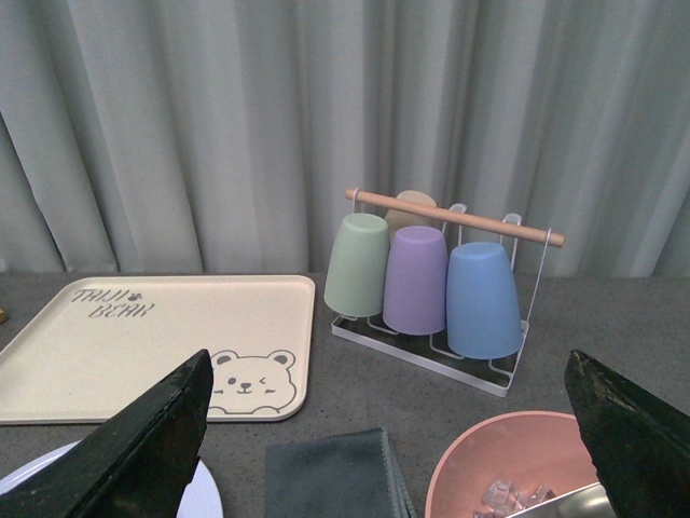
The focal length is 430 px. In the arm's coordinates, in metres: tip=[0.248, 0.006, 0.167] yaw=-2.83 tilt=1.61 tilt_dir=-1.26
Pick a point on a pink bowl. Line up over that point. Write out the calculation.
Pink bowl: at (508, 469)
Where the gripper would land: below the image
Offset right in the image ~ 0.116 m
Offset up in the image ~ 0.148 m
Image right, in the arm's axes = (cos(yaw), sin(yaw)) = (cos(-2.83), sin(-2.83)) = (-0.952, -0.307)
Image up, in the arm's axes = (-sin(yaw), cos(yaw)) = (0.307, -0.952)
Move = offset right * image right + offset up * image up = 0.116 * (-0.952, -0.307) + 0.148 * (0.307, -0.952) = (-0.065, -0.177) m
Target = tip + move = (0.248, 0.006) + (-0.065, -0.177) = (0.183, -0.171) m
Distance to move = sqrt((-0.065)**2 + (-0.177)**2) = 0.189 m
Lined up before the move (within 0.02 m)? 0.189 >= 0.02, so no
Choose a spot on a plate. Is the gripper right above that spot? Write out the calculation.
Plate: at (206, 495)
Where the gripper would land: below the image
Offset right in the image ~ -0.129 m
Offset up in the image ~ 0.139 m
Image right, in the arm's axes = (cos(yaw), sin(yaw)) = (cos(-2.83), sin(-2.83)) = (-0.952, -0.307)
Image up, in the arm's axes = (-sin(yaw), cos(yaw)) = (0.307, -0.952)
Move = offset right * image right + offset up * image up = -0.129 * (-0.952, -0.307) + 0.139 * (0.307, -0.952) = (0.165, -0.093) m
Target = tip + move = (0.248, 0.006) + (0.165, -0.093) = (0.413, -0.087) m
Distance to move = sqrt(0.165**2 + (-0.093)**2) = 0.189 m
Lined up (within 0.02 m)? 0.189 >= 0.02, so no
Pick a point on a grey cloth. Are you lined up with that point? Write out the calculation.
Grey cloth: at (329, 475)
Where the gripper would land: below the image
Offset right in the image ~ -0.030 m
Offset up in the image ~ 0.170 m
Image right, in the arm's axes = (cos(yaw), sin(yaw)) = (cos(-2.83), sin(-2.83)) = (-0.952, -0.307)
Image up, in the arm's axes = (-sin(yaw), cos(yaw)) = (0.307, -0.952)
Move = offset right * image right + offset up * image up = -0.030 * (-0.952, -0.307) + 0.170 * (0.307, -0.952) = (0.081, -0.153) m
Target = tip + move = (0.248, 0.006) + (0.081, -0.153) = (0.329, -0.147) m
Distance to move = sqrt(0.081**2 + (-0.153)**2) = 0.173 m
Lined up (within 0.02 m)? 0.173 >= 0.02, so no
